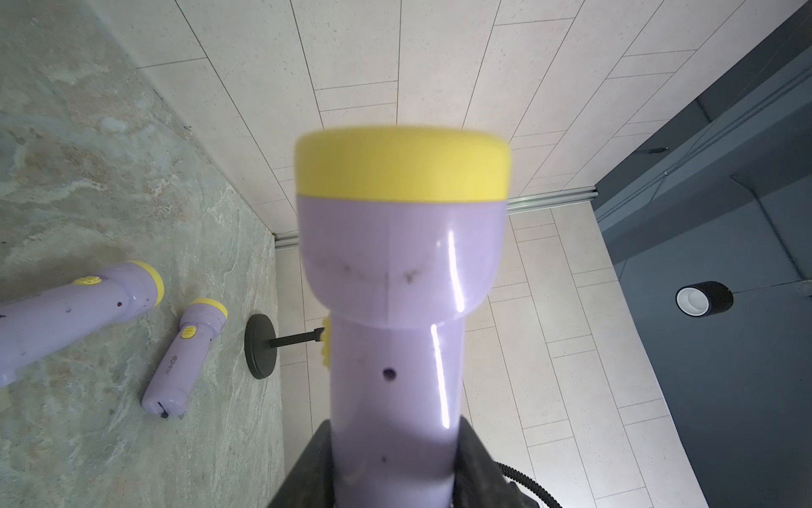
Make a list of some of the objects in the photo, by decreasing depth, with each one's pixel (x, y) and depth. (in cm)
- black cylindrical ceiling light: [706, 298]; 156.6 cm
- black stand: [261, 343]; 51.8 cm

